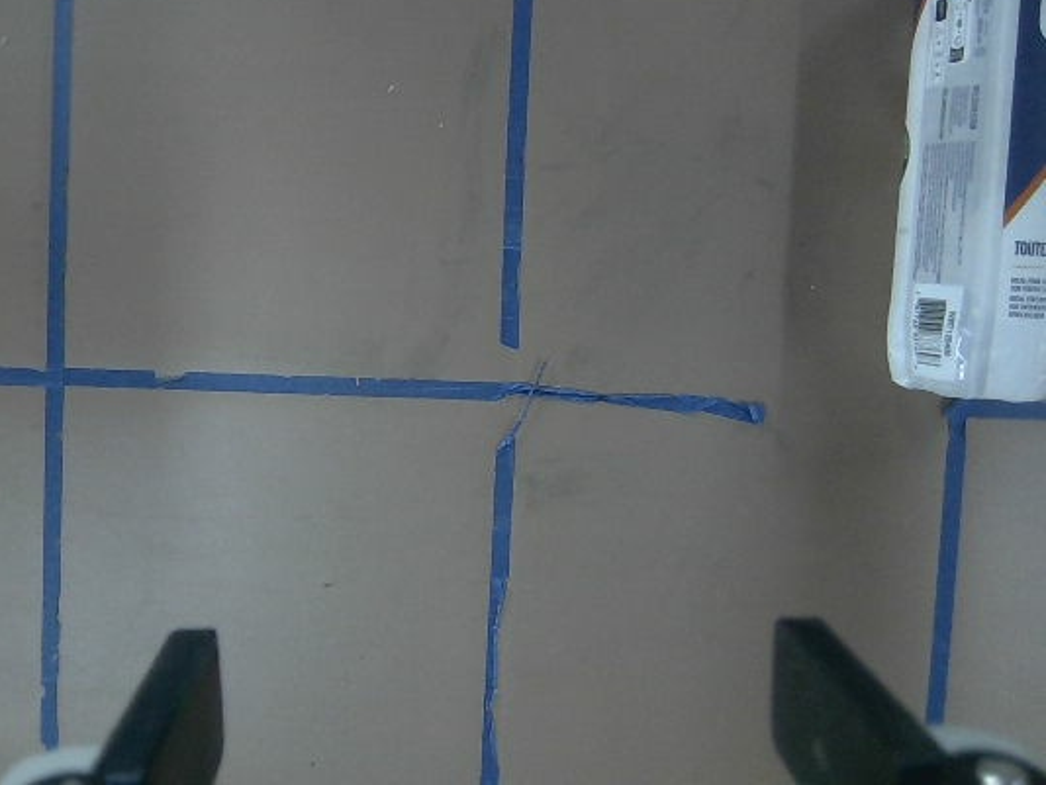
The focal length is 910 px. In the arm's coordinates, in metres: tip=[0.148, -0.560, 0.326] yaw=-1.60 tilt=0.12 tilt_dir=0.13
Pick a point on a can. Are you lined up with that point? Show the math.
Can: at (970, 255)
Where the gripper would land: (463, 433)
Gap right in the image ~ 0.228 m
Gap up in the image ~ 0.085 m
Image right, in the arm's axes = (cos(yaw), sin(yaw)) = (cos(-1.60), sin(-1.60)) = (-0.029, -1.000)
Image up, in the arm's axes = (-sin(yaw), cos(yaw)) = (1.000, -0.029)
Move = gap right * image right + gap up * image up = 0.228 * (-0.029, -1.000) + 0.085 * (1.000, -0.029) = (0.078, -0.230) m
Target = tip + move = (0.148, -0.560) + (0.078, -0.230) = (0.226, -0.790) m
Length of the move = sqrt(0.078**2 + (-0.230)**2) = 0.243 m
Lined up (within 0.02 m)? 0.243 >= 0.02, so no
